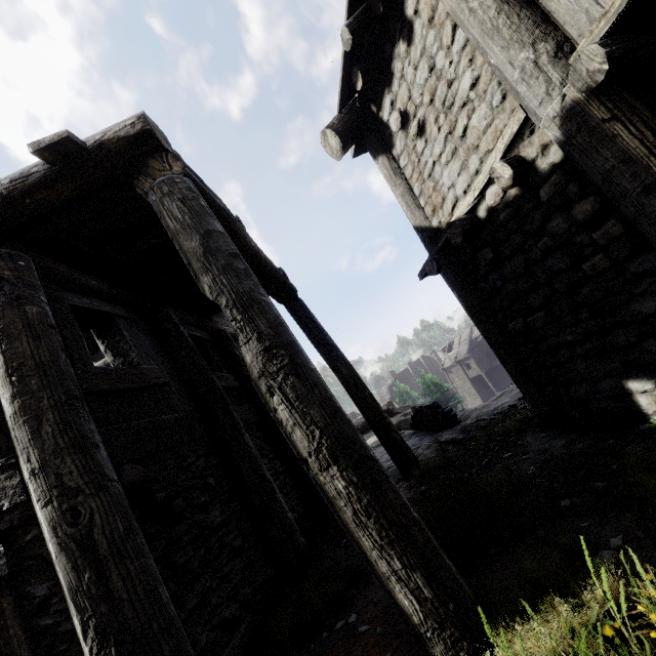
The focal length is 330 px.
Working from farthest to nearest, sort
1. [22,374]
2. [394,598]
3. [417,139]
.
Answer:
1. [417,139]
2. [22,374]
3. [394,598]

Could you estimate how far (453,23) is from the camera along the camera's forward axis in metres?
3.57

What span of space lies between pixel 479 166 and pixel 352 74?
2.67 meters

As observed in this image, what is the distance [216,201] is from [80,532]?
336cm

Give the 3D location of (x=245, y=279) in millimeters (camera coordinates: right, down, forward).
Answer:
(-664, -392, 2641)

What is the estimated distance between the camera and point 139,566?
2.48m

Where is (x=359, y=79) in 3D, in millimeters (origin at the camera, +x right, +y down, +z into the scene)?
(473, -3759, 4961)

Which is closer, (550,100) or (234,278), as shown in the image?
(234,278)

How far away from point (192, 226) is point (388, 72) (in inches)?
162

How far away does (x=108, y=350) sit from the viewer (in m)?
4.55

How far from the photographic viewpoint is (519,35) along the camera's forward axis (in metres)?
2.94

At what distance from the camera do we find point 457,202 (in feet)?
15.1

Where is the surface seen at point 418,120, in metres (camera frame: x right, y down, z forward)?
(1.27, -2.91, 4.60)

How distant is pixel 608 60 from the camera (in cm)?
244

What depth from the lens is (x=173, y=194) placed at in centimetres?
294

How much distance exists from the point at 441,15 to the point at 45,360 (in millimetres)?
5419

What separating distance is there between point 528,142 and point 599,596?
3.71 metres

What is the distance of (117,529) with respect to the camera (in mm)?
2523

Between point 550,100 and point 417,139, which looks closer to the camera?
point 550,100

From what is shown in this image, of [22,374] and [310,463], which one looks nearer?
[310,463]

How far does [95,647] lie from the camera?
221 cm

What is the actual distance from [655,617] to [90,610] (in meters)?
3.28

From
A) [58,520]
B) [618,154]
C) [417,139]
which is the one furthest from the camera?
[417,139]
